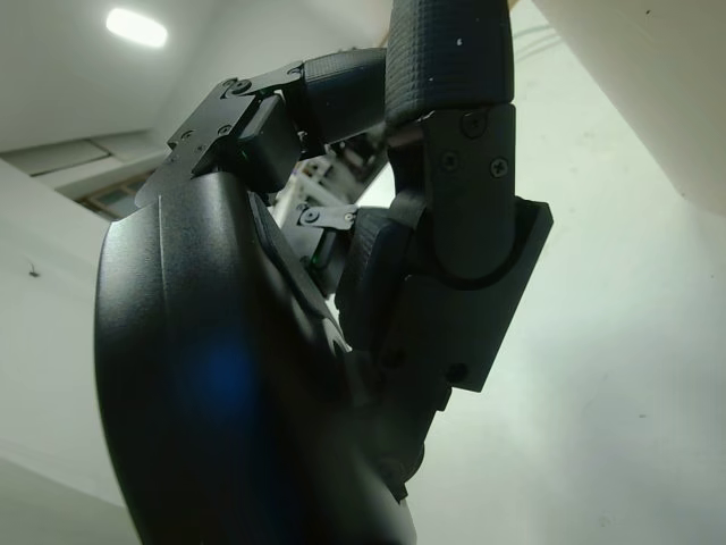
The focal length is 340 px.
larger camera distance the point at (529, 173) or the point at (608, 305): the point at (529, 173)
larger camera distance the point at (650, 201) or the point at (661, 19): the point at (650, 201)
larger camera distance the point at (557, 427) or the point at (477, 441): the point at (477, 441)
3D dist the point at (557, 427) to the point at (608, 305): 6 cm
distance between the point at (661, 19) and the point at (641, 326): 11 cm
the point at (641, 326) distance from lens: 14 cm
